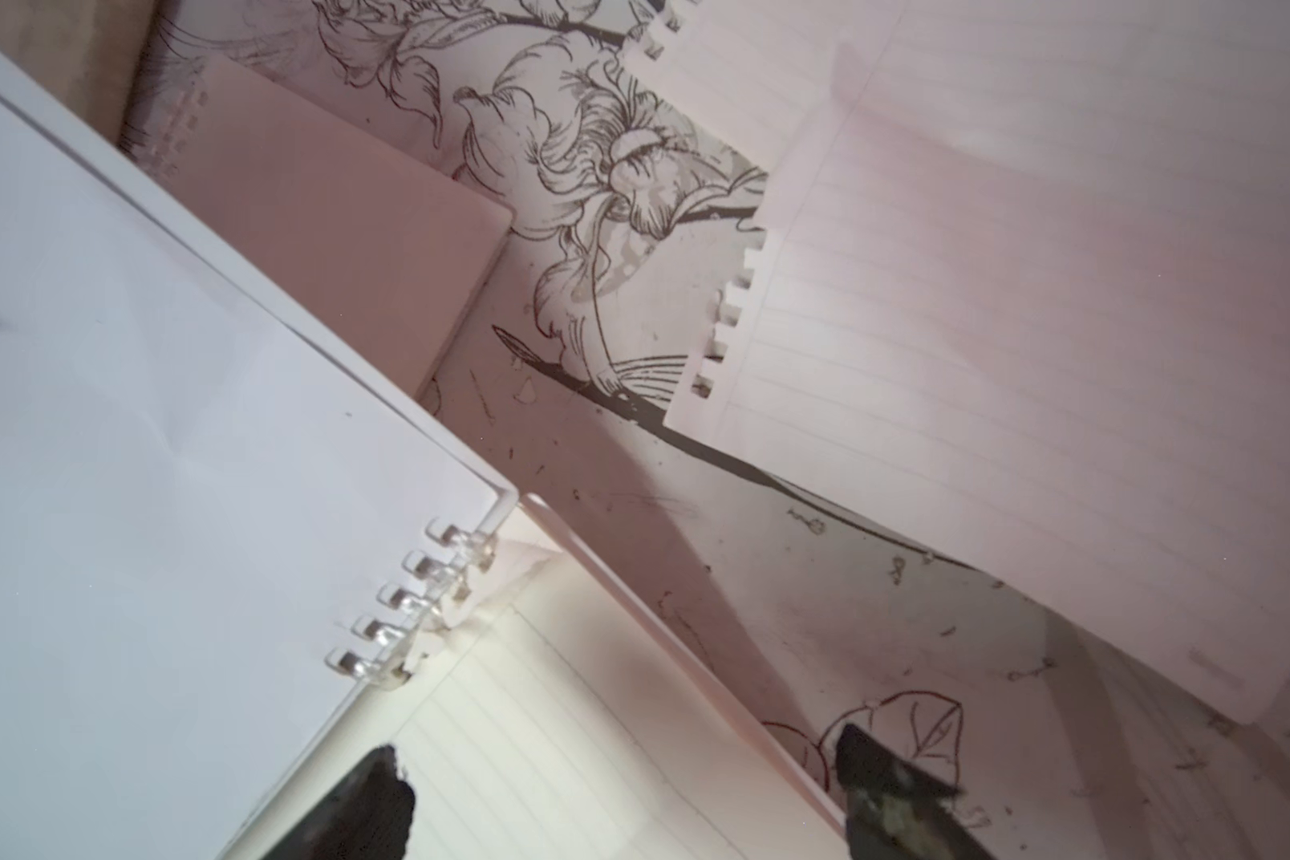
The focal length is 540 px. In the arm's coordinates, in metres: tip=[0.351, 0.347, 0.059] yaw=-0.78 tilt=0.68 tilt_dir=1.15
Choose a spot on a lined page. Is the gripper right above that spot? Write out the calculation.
Lined page: pixel (1060, 338)
Going straight down, the gripper lands at: (675, 711)
Offset right in the picture ≈ 0.093 m
Offset up in the picture ≈ 0.084 m
Picture right, in the arm's axes = (cos(yaw), sin(yaw)) = (cos(-0.78), sin(-0.78)) = (0.711, -0.703)
Picture up, in the arm's axes = (-sin(yaw), cos(yaw)) = (0.703, 0.711)
Move = offset right · picture right + offset up · picture up = 0.093 · (0.711, -0.703) + 0.084 · (0.703, 0.711) = (0.125, -0.006) m
Target = tip + move = (0.351, 0.347) + (0.125, -0.006) = (0.476, 0.341) m
Length of the move = √(0.125² + (-0.006)²) = 0.125 m
Lined up (within 0.02 m)? 0.125 ≥ 0.02, so no
